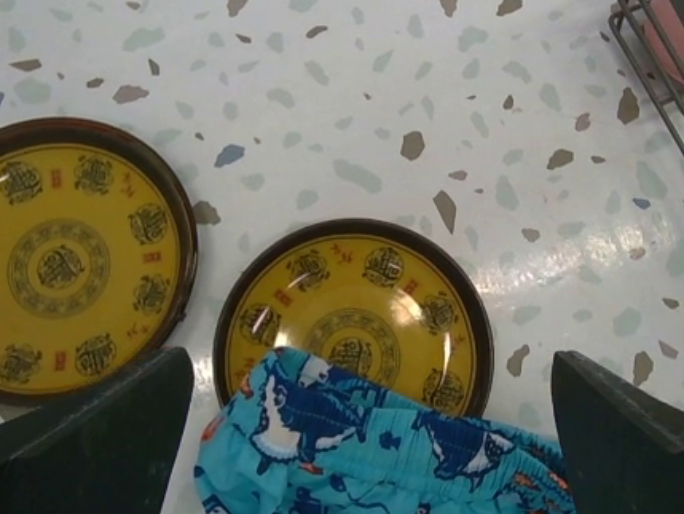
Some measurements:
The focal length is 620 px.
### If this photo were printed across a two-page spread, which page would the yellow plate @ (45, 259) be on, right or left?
left

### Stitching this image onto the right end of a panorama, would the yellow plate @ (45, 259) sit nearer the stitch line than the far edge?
yes

